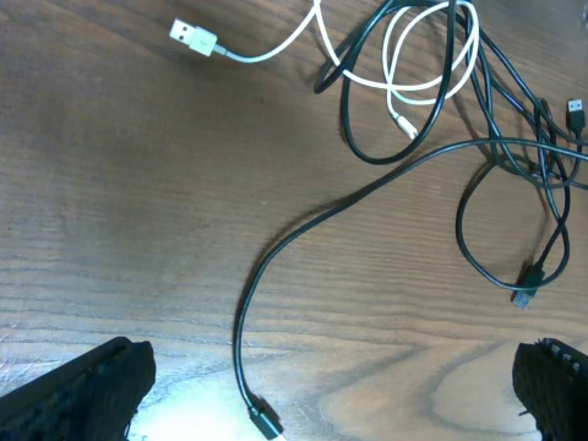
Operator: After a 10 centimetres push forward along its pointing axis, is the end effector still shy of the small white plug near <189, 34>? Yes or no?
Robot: Yes.
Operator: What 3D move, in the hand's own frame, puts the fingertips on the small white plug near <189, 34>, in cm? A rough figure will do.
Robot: 9 centimetres left, 7 centimetres up, 20 centimetres forward.
